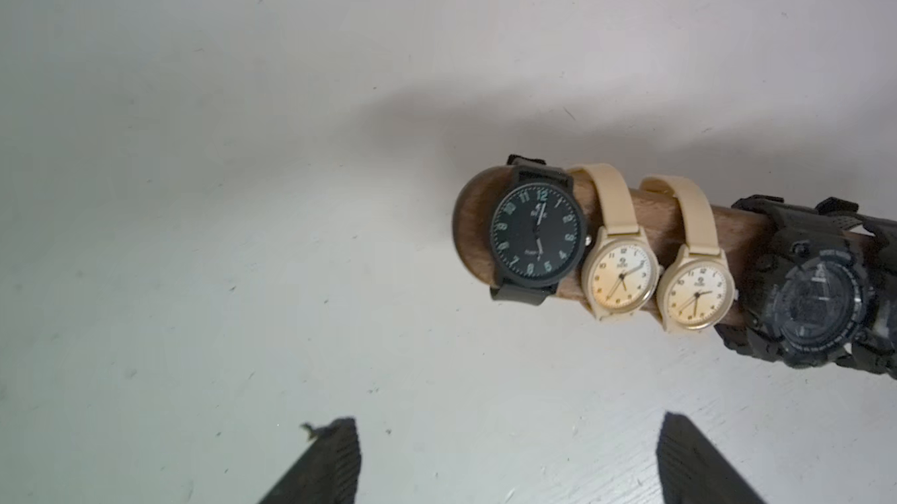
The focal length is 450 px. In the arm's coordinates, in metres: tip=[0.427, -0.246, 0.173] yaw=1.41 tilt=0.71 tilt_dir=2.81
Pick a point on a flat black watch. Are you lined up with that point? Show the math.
Flat black watch: pixel (537, 237)
Spot straight below the gripper: (469, 353)
Gap right in the picture ≈ 0.020 m
Gap up in the picture ≈ 0.050 m
Picture right, in the arm's axes = (cos(yaw), sin(yaw)) = (cos(1.41), sin(1.41)) = (0.160, 0.987)
Picture up, in the arm's axes = (-sin(yaw), cos(yaw)) = (-0.987, 0.160)
Move = gap right · picture right + gap up · picture up = 0.020 · (0.160, 0.987) + 0.050 · (-0.987, 0.160) = (-0.046, 0.028) m
New position = tip + move = (0.427, -0.246) + (-0.046, 0.028) = (0.381, -0.218) m
Distance to move = √((-0.046)² + 0.028²) = 0.054 m
Lined up (within 0.02 m)? 0.054 ≥ 0.02, so no
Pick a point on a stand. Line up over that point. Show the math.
Stand: pixel (653, 215)
Spot straight below the gripper: (469, 353)
Gap right in the picture ≈ 0.072 m
Gap up in the picture ≈ 0.060 m
Picture right, in the arm's axes = (cos(yaw), sin(yaw)) = (cos(1.41), sin(1.41)) = (0.160, 0.987)
Picture up, in the arm's axes = (-sin(yaw), cos(yaw)) = (-0.987, 0.160)
Move = gap right · picture right + gap up · picture up = 0.072 · (0.160, 0.987) + 0.060 · (-0.987, 0.160) = (-0.048, 0.081) m
New position = tip + move = (0.427, -0.246) + (-0.048, 0.081) = (0.379, -0.165) m
Distance to move = √((-0.048)² + 0.081²) = 0.094 m
Lined up before the move (within 0.02 m)? 0.094 ≥ 0.02, so no
